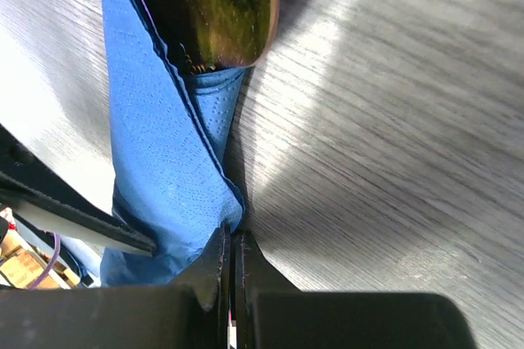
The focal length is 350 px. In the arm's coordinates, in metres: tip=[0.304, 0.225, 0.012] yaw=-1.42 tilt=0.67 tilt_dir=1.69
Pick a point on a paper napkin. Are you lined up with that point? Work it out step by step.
Paper napkin: at (165, 160)
Going straight down, the gripper lands at: (242, 230)
Offset right in the picture ~ -0.024 m
Offset up in the picture ~ 0.038 m
Picture right, in the arm's axes = (cos(yaw), sin(yaw)) = (cos(-1.42), sin(-1.42)) = (0.150, -0.989)
Picture up, in the arm's axes = (-sin(yaw), cos(yaw)) = (0.989, 0.150)
Move = offset right * picture right + offset up * picture up = -0.024 * (0.150, -0.989) + 0.038 * (0.989, 0.150) = (0.034, 0.029) m
Goal = tip + move = (0.304, 0.225) + (0.034, 0.029) = (0.338, 0.254) m
Length of the move = sqrt(0.034**2 + 0.029**2) = 0.045 m
Lined up (within 0.02 m)? 0.045 >= 0.02, so no
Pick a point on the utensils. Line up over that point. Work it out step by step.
Utensils: at (223, 19)
Going straight down, the gripper lands at: (242, 230)
Offset right in the picture ~ 0.001 m
Offset up in the picture ~ 0.092 m
Picture right, in the arm's axes = (cos(yaw), sin(yaw)) = (cos(-1.42), sin(-1.42)) = (0.150, -0.989)
Picture up, in the arm's axes = (-sin(yaw), cos(yaw)) = (0.989, 0.150)
Move = offset right * picture right + offset up * picture up = 0.001 * (0.150, -0.989) + 0.092 * (0.989, 0.150) = (0.091, 0.013) m
Goal = tip + move = (0.304, 0.225) + (0.091, 0.013) = (0.395, 0.238) m
Length of the move = sqrt(0.091**2 + 0.013**2) = 0.092 m
Lined up before the move (within 0.02 m)? 0.092 >= 0.02, so no
